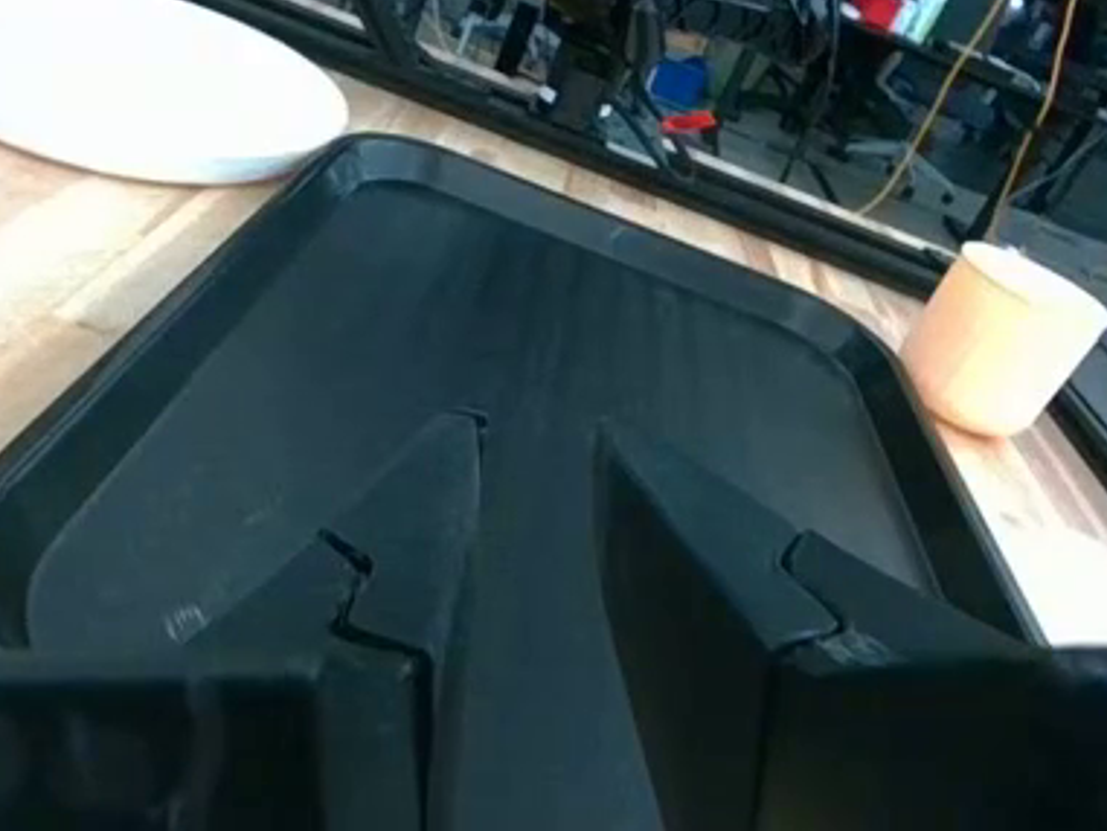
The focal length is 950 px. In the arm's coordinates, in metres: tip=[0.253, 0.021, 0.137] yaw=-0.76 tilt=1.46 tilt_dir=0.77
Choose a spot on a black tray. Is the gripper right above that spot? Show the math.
Black tray: pixel (434, 326)
Spot straight below the gripper: below the image
Gap right in the image ≈ 0.016 m
Gap up in the image ≈ 0.297 m
Image right, in the arm's axes = (cos(yaw), sin(yaw)) = (cos(-0.76), sin(-0.76)) = (0.725, -0.689)
Image up, in the arm's axes = (-sin(yaw), cos(yaw)) = (0.689, 0.725)
Move = gap right · image right + gap up · image up = 0.016 · (0.725, -0.689) + 0.297 · (0.689, 0.725) = (0.216, 0.204) m
Target = tip + move = (0.253, 0.021) + (0.216, 0.204) = (0.469, 0.225) m
Distance to move = √(0.216² + 0.204²) = 0.297 m
Lined up (within 0.02 m)? 0.297 ≥ 0.02, so no
